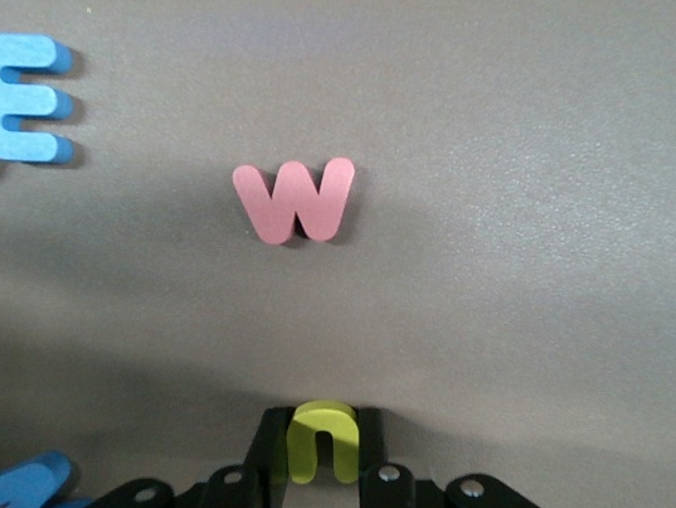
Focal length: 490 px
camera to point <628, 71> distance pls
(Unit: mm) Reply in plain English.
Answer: Its depth is about 144 millimetres.
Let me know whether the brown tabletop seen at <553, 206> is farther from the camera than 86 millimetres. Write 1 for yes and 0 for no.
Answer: 1
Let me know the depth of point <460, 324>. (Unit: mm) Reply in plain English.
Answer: Maybe 153 millimetres.
